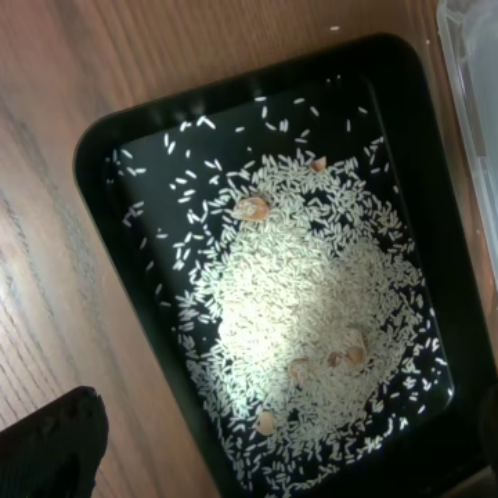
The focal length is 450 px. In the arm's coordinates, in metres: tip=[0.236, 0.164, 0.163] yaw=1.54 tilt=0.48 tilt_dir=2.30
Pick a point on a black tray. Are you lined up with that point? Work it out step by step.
Black tray: pixel (429, 455)
Where the gripper would land: (183, 270)
Error right in the image ≈ 0.169 m
Error up in the image ≈ -0.143 m
Image right, in the arm's axes = (cos(yaw), sin(yaw)) = (cos(1.54), sin(1.54)) = (0.031, 1.000)
Image up, in the arm's axes = (-sin(yaw), cos(yaw)) = (-1.000, 0.031)
Move = error right × image right + error up × image up = 0.169 × (0.031, 1.000) + (-0.143) × (-1.000, 0.031) = (0.148, 0.165) m
Target = tip + move = (0.236, 0.164) + (0.148, 0.165) = (0.384, 0.329) m
Length of the move = √(0.148² + 0.165²) = 0.222 m
Lined up (within 0.02 m)? 0.222 ≥ 0.02, so no
